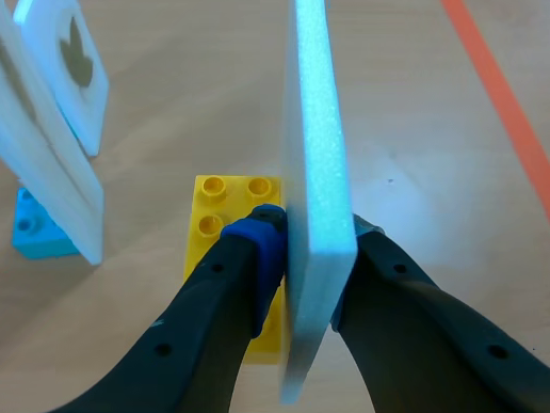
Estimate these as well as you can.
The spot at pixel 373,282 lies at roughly 9.5 cm from the camera.
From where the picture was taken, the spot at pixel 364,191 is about 24.1 cm away.
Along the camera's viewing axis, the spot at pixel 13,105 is 12.8 cm out.
